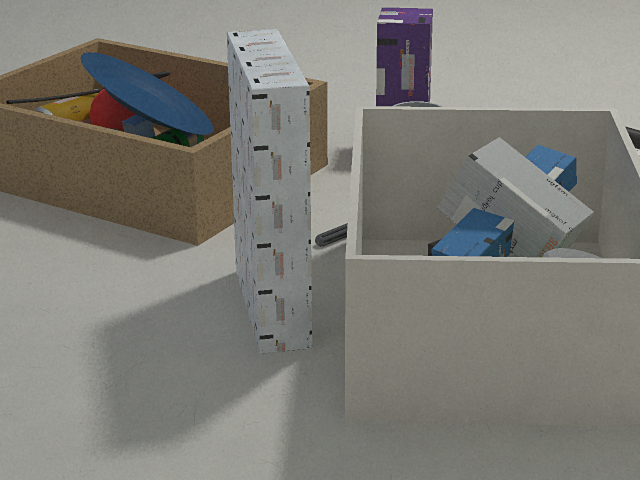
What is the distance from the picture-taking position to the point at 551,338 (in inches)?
46.59

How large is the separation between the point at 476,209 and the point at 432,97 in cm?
75.2

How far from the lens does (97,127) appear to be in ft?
5.264

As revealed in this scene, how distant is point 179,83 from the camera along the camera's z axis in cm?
187.7

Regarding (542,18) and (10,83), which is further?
(542,18)

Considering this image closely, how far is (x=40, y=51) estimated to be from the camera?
228.9cm

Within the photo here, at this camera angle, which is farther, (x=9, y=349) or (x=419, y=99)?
(x=419, y=99)

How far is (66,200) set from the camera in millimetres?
1670

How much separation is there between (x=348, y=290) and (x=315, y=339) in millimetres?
210

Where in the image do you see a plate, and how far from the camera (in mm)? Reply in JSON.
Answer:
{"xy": [146, 94], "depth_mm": 1747}

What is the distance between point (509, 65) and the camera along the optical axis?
219.9 cm

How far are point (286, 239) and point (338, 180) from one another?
472mm

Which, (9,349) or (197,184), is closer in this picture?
(9,349)

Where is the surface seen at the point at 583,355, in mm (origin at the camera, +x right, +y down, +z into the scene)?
(239, 105, 1189)

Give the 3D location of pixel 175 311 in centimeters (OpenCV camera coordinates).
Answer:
(-15.8, 7.8, 142.9)

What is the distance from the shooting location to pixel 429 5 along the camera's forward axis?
254.1cm

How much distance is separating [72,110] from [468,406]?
0.818 m

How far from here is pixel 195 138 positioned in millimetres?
1725
